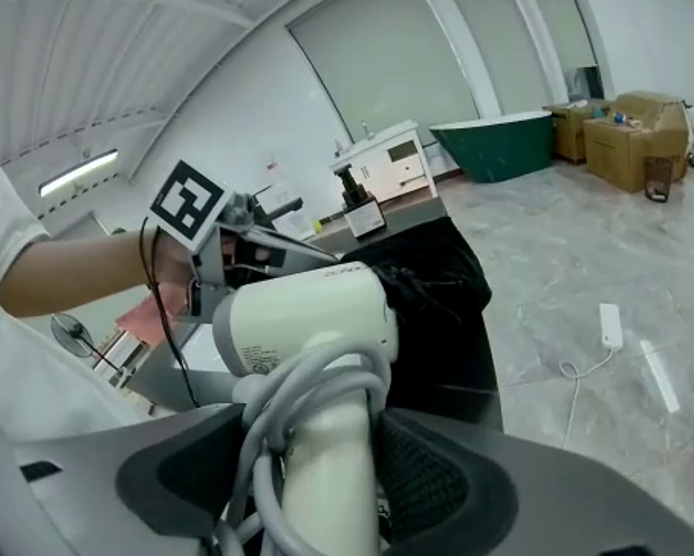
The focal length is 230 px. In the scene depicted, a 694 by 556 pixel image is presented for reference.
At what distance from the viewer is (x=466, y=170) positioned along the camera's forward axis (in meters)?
2.275

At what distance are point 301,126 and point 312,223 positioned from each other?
1.307m

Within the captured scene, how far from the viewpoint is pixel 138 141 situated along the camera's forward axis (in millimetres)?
2777

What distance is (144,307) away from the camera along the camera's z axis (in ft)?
3.440

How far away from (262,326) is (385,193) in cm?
266.1

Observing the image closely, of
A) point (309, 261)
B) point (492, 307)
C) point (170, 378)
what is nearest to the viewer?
point (309, 261)

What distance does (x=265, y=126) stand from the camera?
270.9cm

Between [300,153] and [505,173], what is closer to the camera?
[505,173]

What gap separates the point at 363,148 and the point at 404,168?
47.8 cm

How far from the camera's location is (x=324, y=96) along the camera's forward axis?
2439 millimetres

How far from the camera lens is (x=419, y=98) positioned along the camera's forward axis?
2.365 metres

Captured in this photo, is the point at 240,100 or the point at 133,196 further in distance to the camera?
the point at 133,196

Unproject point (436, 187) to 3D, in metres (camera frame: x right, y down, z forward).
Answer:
(1.076, -1.082, 2.660)

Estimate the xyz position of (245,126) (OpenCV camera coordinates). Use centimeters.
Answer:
(-133.5, -214.3, 272.5)

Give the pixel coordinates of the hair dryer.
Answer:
(315, 335)

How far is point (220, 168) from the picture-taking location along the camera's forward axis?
10.257 ft

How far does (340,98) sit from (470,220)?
2.143 meters

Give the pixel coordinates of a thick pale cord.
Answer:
(256, 439)

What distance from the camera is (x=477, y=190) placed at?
7.104 feet
